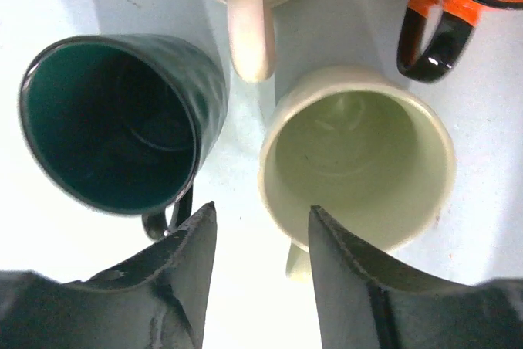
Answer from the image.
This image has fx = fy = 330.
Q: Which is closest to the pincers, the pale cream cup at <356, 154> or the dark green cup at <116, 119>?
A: the pale cream cup
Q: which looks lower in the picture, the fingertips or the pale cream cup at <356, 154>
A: the fingertips
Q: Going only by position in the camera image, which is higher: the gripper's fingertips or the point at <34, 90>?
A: the point at <34, 90>
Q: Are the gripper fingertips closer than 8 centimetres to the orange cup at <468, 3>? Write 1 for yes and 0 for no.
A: 0
